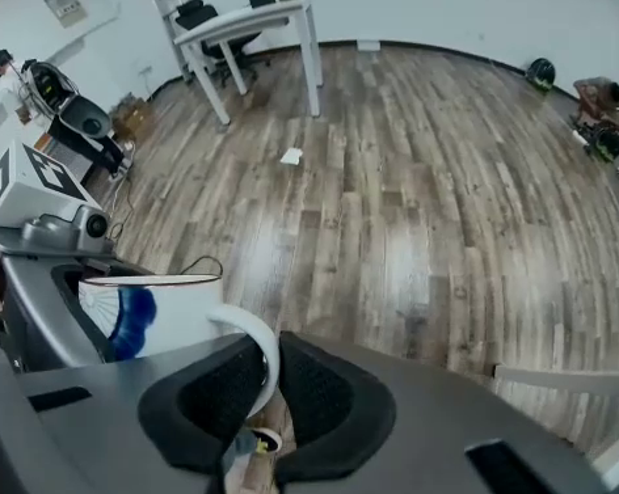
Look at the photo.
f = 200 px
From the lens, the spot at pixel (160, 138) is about 152.5 cm away.
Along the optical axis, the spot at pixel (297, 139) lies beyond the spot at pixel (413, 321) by 45.0 cm.
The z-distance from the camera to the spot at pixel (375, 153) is 110.2 cm.
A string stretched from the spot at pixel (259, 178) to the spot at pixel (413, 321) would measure 108.0 cm.
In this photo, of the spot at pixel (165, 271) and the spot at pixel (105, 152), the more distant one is the spot at pixel (105, 152).
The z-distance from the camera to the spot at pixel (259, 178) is 112.1 cm.
